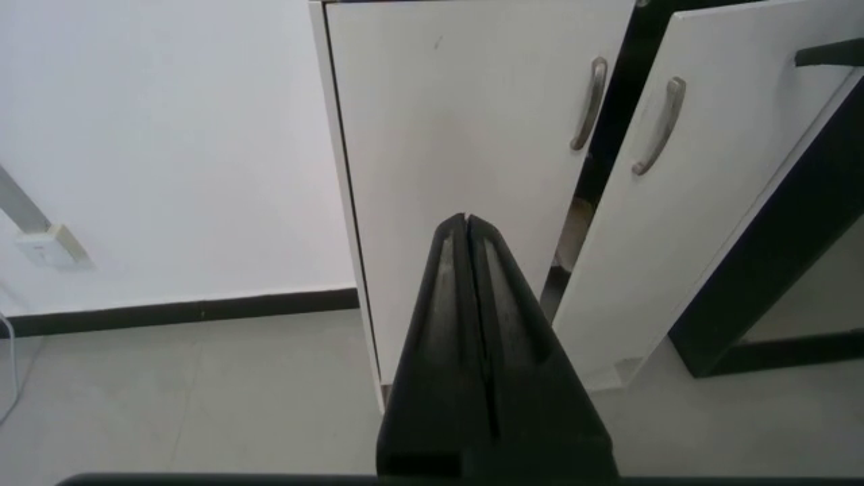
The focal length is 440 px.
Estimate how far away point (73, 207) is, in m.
0.724
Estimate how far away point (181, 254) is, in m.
0.819
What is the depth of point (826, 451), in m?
0.819
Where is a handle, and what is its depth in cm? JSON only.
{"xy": [677, 87], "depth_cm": 37.0}
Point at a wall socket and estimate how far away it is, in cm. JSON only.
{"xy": [51, 249], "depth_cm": 74.7}
